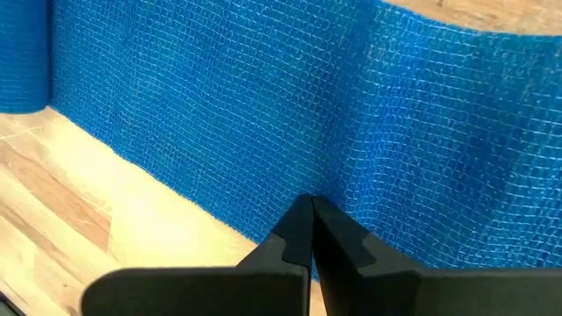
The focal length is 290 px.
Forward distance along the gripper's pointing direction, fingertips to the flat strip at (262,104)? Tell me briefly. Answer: 13 mm from the fingertips.
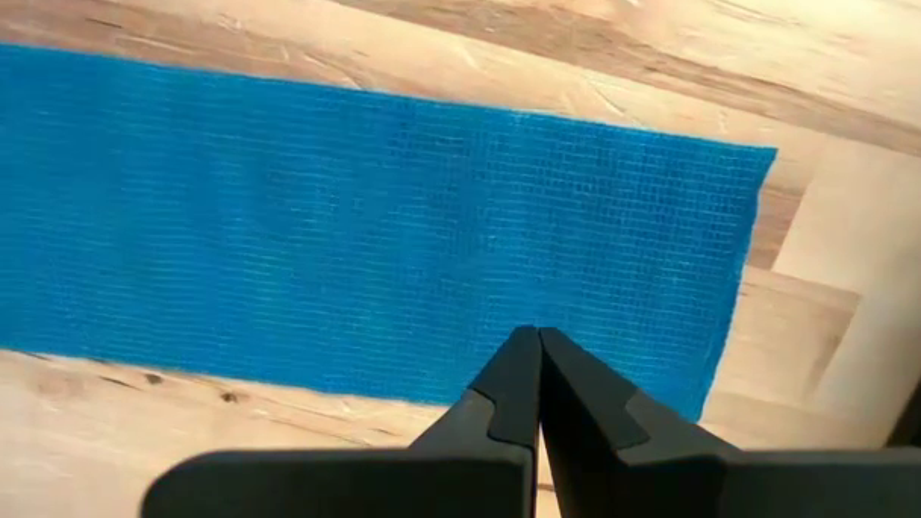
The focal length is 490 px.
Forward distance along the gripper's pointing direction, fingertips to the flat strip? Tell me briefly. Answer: 49 mm from the fingertips.
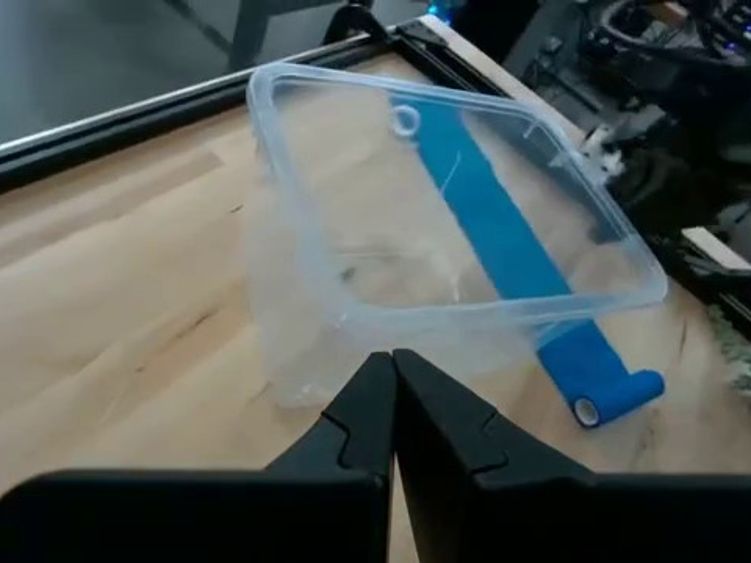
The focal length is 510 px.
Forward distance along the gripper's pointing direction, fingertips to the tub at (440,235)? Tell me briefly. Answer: 401 mm from the fingertips.
